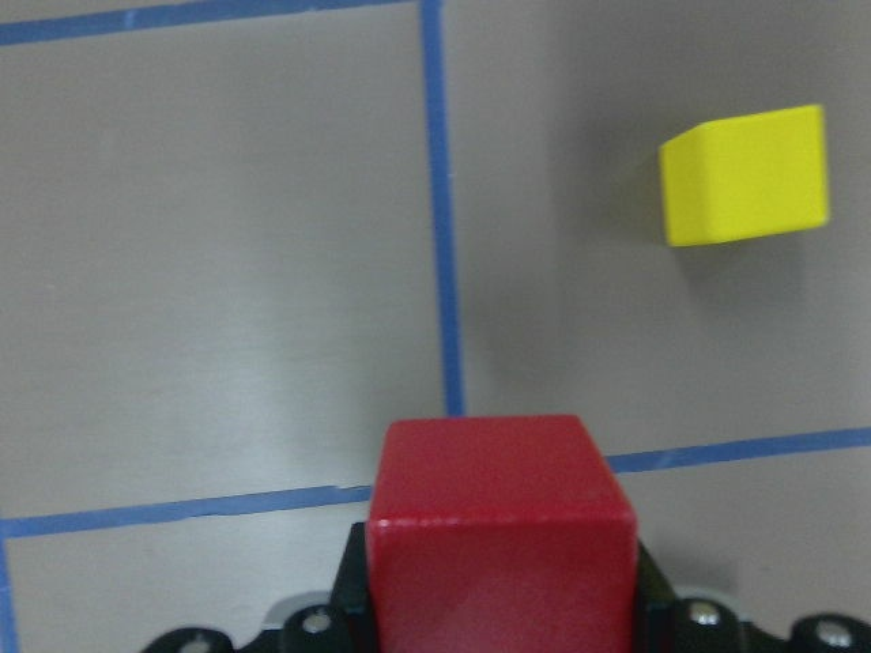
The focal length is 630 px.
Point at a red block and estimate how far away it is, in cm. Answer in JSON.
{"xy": [504, 544], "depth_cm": 11.8}
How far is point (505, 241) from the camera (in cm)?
30.7
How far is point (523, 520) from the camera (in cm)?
11.8
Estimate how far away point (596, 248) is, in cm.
30.9
